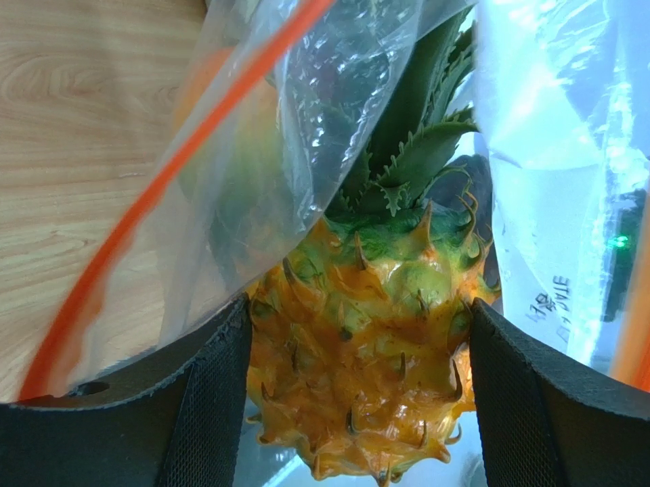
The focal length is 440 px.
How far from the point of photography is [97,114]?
29.0cm

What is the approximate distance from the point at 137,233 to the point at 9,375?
0.348 ft

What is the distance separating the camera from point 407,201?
0.412ft

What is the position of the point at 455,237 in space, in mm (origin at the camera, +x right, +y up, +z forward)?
(37, 2, 123)

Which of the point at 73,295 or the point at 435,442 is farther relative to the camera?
the point at 73,295

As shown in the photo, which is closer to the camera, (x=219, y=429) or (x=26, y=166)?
(x=219, y=429)

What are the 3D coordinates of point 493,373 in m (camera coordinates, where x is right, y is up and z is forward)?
(0.041, -0.031, 0.102)

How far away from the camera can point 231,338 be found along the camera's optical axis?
4.23 inches

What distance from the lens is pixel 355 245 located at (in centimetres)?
11.6

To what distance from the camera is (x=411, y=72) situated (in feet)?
0.392

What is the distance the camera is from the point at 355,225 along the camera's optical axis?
12.2 centimetres

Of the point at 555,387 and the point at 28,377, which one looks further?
the point at 28,377

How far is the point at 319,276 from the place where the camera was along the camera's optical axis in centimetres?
11.8

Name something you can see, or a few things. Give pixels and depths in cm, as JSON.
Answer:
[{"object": "pineapple", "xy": [364, 354], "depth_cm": 11.4}]

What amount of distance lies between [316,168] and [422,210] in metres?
0.033

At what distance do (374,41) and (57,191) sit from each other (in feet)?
0.757

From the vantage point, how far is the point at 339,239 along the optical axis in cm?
11.8
